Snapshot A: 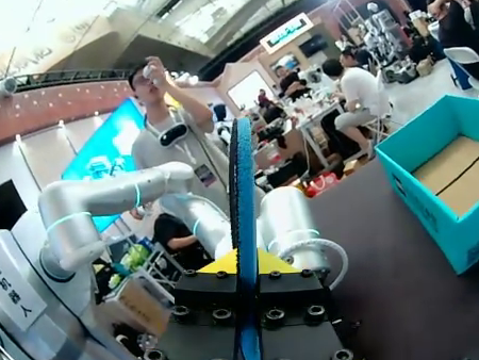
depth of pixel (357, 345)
10 inches
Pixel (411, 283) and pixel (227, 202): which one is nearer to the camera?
Pixel (411, 283)
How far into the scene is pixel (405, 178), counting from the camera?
14 inches
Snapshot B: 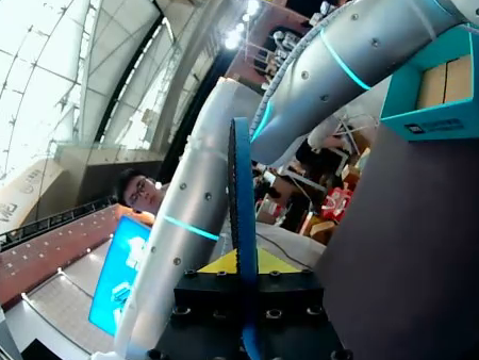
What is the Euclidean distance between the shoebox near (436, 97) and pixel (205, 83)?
291 inches
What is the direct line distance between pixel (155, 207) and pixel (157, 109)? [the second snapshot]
239 inches
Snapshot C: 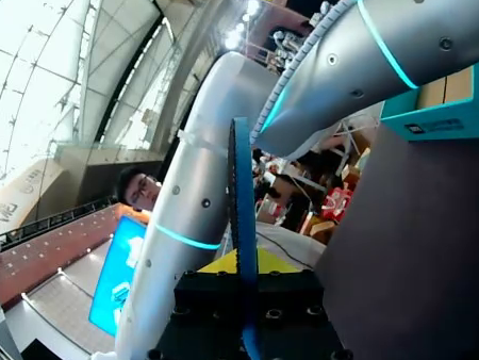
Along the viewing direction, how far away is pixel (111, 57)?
162 inches
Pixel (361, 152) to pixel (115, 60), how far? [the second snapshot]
217 inches
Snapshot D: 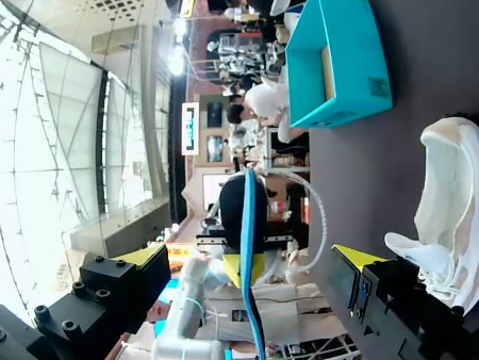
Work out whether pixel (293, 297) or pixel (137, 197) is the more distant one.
Pixel (137, 197)
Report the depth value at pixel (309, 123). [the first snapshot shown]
93 inches
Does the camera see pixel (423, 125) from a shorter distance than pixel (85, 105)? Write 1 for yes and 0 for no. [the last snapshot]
1
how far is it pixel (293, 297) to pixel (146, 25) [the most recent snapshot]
274 inches
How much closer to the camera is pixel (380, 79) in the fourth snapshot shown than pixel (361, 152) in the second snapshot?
75 inches
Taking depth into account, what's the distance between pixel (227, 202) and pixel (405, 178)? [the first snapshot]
32 inches
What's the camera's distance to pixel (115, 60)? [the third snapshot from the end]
169 inches
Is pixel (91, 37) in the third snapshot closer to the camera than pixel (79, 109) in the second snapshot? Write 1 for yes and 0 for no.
1
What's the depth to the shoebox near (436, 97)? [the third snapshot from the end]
18 inches
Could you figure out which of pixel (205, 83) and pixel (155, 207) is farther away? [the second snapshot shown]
Pixel (205, 83)
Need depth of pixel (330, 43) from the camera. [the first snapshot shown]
216 inches
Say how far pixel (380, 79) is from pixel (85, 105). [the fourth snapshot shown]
249 inches
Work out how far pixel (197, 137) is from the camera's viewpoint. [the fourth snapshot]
295 inches
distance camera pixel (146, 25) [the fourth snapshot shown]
192 inches
